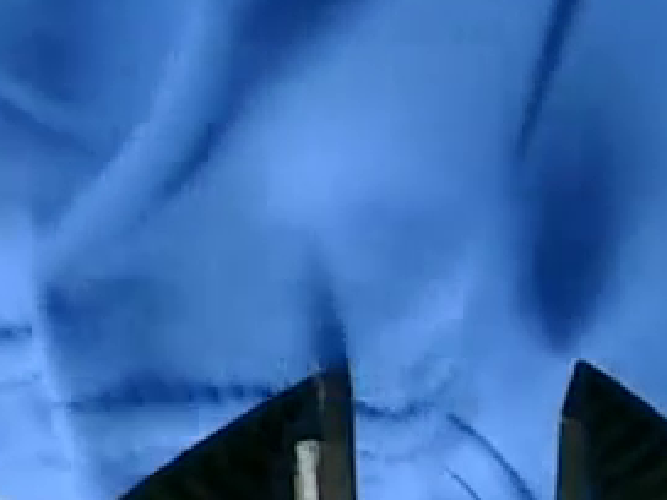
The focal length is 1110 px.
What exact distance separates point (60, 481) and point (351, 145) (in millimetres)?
57

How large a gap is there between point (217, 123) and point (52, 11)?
0.02 meters

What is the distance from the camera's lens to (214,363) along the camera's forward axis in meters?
0.13

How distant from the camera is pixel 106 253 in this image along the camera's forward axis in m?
0.13

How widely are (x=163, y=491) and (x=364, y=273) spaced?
1.36 inches

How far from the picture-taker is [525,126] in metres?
0.12

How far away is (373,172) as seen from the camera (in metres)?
0.12

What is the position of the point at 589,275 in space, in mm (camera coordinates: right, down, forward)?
(30, 3, 130)

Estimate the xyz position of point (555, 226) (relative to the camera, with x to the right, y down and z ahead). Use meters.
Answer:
(0.026, -0.003, 0.127)

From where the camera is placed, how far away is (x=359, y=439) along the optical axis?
13.8 cm

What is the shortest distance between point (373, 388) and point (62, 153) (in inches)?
1.80

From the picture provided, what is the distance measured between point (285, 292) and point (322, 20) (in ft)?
0.11

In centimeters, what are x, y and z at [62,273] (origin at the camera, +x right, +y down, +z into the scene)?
(-3.1, 0.3, 12.8)

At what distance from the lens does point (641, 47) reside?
120 millimetres

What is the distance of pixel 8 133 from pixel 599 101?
65 mm

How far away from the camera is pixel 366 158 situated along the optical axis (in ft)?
0.40

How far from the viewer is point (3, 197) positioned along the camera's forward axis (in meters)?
0.13

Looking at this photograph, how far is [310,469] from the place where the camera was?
0.388 ft
